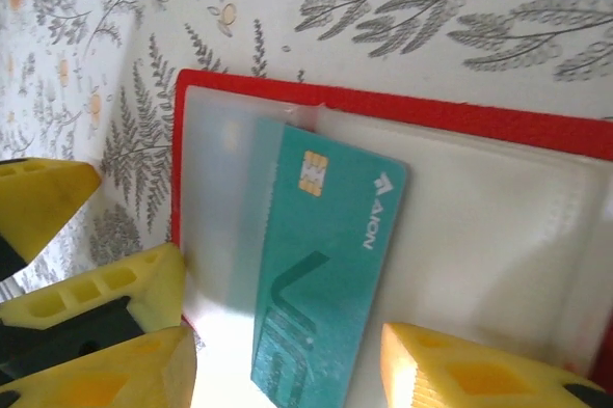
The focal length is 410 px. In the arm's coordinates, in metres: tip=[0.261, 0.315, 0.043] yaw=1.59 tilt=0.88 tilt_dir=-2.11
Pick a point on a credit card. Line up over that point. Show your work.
Credit card: at (327, 273)
Going straight down, the gripper lands at: (347, 320)
Gap right in the picture ≈ -0.006 m
Gap up in the picture ≈ 0.011 m
Picture right, in the arm's axes = (cos(yaw), sin(yaw)) = (cos(1.59), sin(1.59)) = (-0.019, 1.000)
Picture up, in the arm's axes = (-sin(yaw), cos(yaw)) = (-1.000, -0.019)
Move = gap right × picture right + gap up × picture up = -0.006 × (-0.019, 1.000) + 0.011 × (-1.000, -0.019) = (-0.011, -0.006) m
Target = tip + move = (0.261, 0.315) + (-0.011, -0.006) = (0.250, 0.309) m
Distance to move = √((-0.011)² + (-0.006)²) = 0.013 m
Lined up before the move (within 0.02 m)? 0.013 < 0.02, so yes
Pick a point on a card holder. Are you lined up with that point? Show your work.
Card holder: at (416, 112)
Going straight down, the gripper lands at: (347, 320)
Gap right in the picture ≈ 0.019 m
Gap up in the picture ≈ 0.054 m
Picture right, in the arm's axes = (cos(yaw), sin(yaw)) = (cos(1.59), sin(1.59)) = (-0.019, 1.000)
Picture up, in the arm's axes = (-sin(yaw), cos(yaw)) = (-1.000, -0.019)
Move = gap right × picture right + gap up × picture up = 0.019 × (-0.019, 1.000) + 0.054 × (-1.000, -0.019) = (-0.054, 0.018) m
Target = tip + move = (0.261, 0.315) + (-0.054, 0.018) = (0.207, 0.333) m
Distance to move = √((-0.054)² + 0.018²) = 0.057 m
Lined up (within 0.02 m)? 0.057 ≥ 0.02, so no
